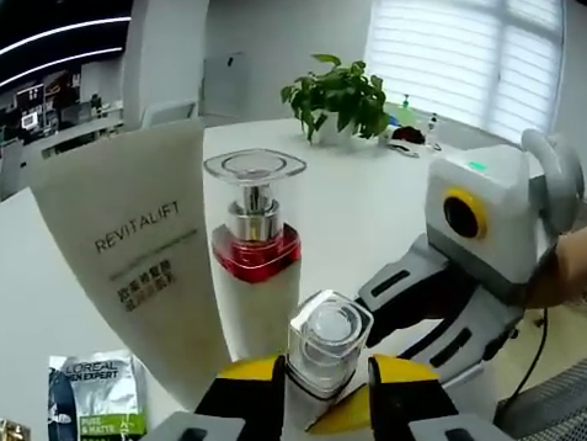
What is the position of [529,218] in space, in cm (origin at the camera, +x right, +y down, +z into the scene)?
(9.4, -0.3, 7.3)

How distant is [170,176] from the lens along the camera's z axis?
0.08 meters

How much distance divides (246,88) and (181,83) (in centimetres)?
80.2

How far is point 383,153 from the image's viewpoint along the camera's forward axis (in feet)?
2.96

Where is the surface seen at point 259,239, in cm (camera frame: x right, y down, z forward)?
(-1.6, 0.8, 11.6)

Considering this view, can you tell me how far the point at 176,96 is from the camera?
246.2 centimetres

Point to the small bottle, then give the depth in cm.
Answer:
(327, 341), 9.3 cm

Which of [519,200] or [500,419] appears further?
[500,419]

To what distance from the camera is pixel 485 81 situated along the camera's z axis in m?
1.46

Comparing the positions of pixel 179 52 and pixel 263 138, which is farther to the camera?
pixel 179 52

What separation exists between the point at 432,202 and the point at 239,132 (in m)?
1.01

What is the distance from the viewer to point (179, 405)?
0.489 ft

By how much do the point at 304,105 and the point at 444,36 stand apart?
1786mm

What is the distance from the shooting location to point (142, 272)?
0.07 meters

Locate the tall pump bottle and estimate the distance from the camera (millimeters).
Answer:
(255, 253), 115 millimeters

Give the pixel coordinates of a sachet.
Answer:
(94, 418)

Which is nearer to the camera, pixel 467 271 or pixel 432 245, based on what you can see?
pixel 467 271

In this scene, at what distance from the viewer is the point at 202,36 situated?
7.494ft

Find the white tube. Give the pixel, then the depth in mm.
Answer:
(137, 240), 71 mm

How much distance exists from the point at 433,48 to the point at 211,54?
9.254 ft

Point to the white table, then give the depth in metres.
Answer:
[346, 197], 0.503 metres

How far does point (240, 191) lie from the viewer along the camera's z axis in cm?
10.6
